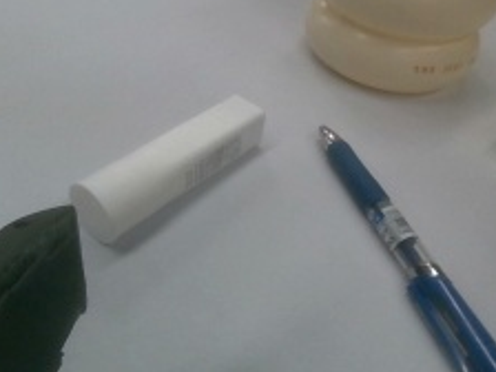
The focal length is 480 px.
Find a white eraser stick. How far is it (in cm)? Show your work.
Location: (160, 171)
Edges: (156, 140), (186, 192)
Apparent span = √((186 − 156)² + (192 − 140)²) = 60 px
Actual span ≈ 2.3 cm
Depth = focal length × actual span / apparent span = 480 × 2.3 / 60 = 18.4 cm
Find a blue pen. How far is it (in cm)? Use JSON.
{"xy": [479, 362], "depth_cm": 15.2}
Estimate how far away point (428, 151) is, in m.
0.238
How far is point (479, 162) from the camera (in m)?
0.237
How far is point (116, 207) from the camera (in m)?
0.167
